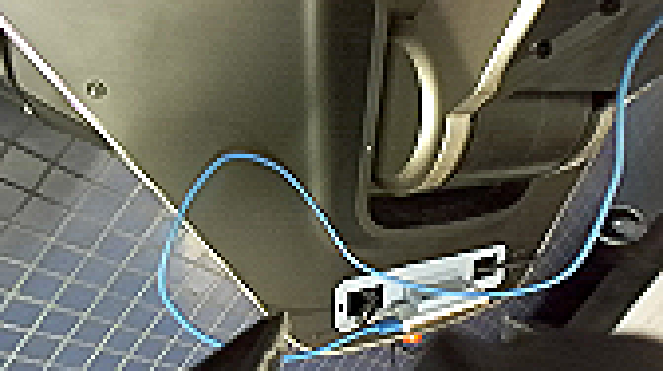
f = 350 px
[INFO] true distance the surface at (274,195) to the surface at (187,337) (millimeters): 518
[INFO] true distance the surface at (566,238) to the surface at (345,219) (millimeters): 1140
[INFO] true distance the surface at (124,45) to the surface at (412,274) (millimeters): 307
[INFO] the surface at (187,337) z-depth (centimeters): 66
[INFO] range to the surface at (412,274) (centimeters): 36
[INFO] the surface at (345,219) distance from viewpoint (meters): 0.30
